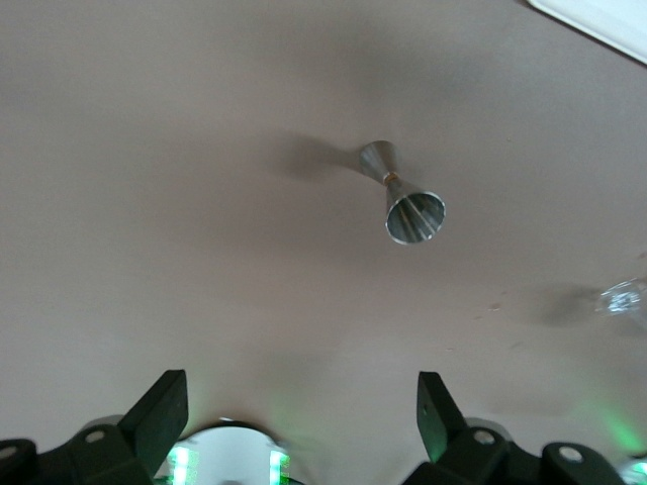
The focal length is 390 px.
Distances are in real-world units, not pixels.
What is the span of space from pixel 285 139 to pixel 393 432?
1.911ft

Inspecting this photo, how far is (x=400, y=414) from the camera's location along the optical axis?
682mm

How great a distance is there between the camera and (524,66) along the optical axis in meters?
0.365

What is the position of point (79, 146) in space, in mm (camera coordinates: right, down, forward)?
(-223, -91, 350)

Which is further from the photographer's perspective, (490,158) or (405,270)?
(405,270)

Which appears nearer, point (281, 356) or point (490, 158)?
point (490, 158)

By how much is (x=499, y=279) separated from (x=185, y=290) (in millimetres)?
404

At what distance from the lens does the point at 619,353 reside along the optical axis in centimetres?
67.1

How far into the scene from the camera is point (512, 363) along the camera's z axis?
641 millimetres

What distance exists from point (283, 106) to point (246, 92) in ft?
0.115

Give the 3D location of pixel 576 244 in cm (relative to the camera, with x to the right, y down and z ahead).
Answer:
(32.6, -0.4, 50.7)

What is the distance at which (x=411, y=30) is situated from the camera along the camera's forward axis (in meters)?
0.335

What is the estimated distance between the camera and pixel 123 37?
1.011 feet

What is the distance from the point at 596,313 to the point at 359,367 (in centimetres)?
37.6

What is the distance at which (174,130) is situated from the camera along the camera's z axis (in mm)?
355

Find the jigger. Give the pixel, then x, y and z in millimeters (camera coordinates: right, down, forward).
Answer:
(404, 202), at (62, -35, 310)

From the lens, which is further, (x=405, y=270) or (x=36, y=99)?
(x=405, y=270)

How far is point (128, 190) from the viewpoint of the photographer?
38.1 cm
